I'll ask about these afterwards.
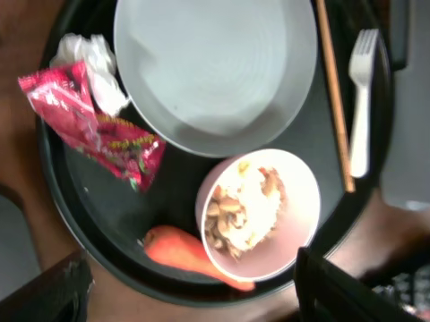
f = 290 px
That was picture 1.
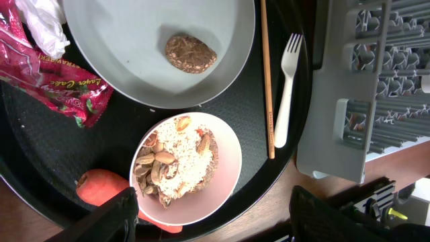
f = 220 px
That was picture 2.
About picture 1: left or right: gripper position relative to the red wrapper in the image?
right
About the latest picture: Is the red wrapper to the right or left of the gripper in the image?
left
